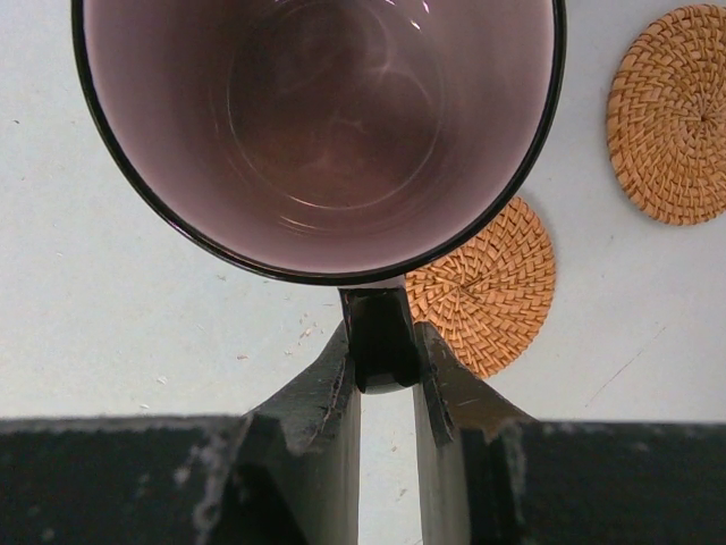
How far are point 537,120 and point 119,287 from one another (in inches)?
6.73

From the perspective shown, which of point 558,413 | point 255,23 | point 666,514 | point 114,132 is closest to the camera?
point 666,514

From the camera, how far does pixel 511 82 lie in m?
0.111

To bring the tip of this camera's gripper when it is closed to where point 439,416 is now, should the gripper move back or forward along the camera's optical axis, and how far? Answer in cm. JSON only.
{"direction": "back", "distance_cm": 7.3}

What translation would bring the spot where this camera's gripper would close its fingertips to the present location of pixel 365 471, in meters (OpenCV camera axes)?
(-0.007, 0.078, 0.086)

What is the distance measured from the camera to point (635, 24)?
8.81 inches

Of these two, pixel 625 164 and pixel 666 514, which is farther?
pixel 625 164

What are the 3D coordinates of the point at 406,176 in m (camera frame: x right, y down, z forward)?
(0.015, -0.033, 0.166)

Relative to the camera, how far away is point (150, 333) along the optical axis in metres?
0.204

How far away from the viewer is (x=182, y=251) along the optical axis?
20.1cm

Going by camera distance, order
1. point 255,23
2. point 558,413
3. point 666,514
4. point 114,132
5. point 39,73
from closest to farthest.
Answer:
point 666,514, point 114,132, point 255,23, point 39,73, point 558,413

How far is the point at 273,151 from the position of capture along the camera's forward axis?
0.159 metres

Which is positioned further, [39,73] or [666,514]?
[39,73]

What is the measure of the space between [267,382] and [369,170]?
10.7cm

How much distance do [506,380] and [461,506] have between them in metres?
0.202

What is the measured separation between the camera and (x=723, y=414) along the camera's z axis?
280 millimetres

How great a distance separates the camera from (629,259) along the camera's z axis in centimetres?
24.6

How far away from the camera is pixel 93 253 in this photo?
0.638 ft

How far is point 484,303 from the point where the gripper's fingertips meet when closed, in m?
0.093

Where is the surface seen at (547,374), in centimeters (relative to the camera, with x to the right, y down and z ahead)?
(9.6, 5.3, 24.8)

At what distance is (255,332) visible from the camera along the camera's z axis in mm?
213

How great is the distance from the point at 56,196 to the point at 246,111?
0.088 metres

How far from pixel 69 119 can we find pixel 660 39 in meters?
0.259

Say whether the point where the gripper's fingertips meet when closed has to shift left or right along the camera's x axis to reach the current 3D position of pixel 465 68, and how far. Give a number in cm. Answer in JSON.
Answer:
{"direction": "right", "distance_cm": 2.1}

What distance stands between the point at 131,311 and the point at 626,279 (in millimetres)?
237

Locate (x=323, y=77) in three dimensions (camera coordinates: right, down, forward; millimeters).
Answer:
(-13, -65, 163)

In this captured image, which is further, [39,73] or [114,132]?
[39,73]
